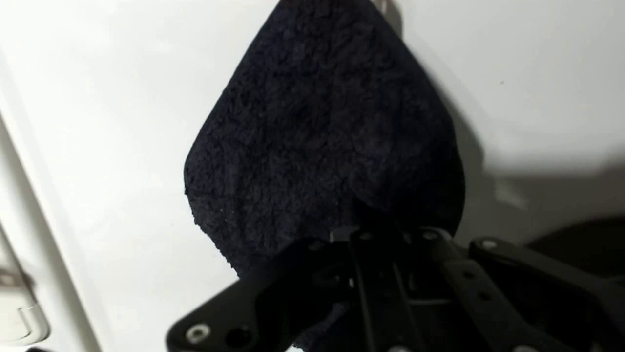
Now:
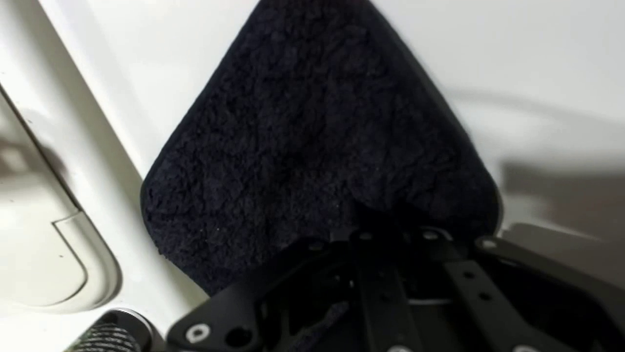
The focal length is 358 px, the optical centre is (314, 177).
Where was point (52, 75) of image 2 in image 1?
[44, 250]
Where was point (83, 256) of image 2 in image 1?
[31, 326]
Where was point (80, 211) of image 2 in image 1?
[36, 303]
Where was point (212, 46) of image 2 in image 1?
[132, 265]
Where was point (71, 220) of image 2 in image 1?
[30, 308]
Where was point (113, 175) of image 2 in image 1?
[63, 293]
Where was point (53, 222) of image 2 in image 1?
[19, 308]
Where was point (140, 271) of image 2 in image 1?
[63, 335]
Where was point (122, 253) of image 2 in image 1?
[55, 325]
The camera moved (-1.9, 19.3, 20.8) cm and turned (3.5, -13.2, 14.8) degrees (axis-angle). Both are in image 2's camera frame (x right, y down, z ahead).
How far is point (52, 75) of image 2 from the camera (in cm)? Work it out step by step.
Same point in image 1: (44, 250)
Lens distortion: small
Without the rotation = (44, 250) rotated by (-3.5, 13.2, -14.8) degrees = (178, 313)
Disparity in y = 313 - 75 = 238 px
Pixels from centre = 313 - 177 = 136 px
Depth = (focal length × move down - pixels from centre × move ahead) / disparity = (358 × 19.3 - 136 × 20.8) / 238 = (6909.4 - 2828.8) / 238 = 4080.6 / 238 = 17.1 cm
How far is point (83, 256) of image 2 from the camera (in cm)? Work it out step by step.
Same point in image 1: (31, 326)
Lens distortion: small
Without the rotation = (31, 326) rotated by (-3.5, 13.2, -14.8) degrees = (182, 383)
Disparity in y = 383 - 256 = 127 px
Pixels from centre = 383 - 177 = 206 px
Depth = (focal length × move down - pixels from centre × move ahead) / disparity = (358 × 19.3 - 206 × 20.8) / 127 = (6909.4 - 4284.8) / 127 = 2624.6 / 127 = 20.7 cm
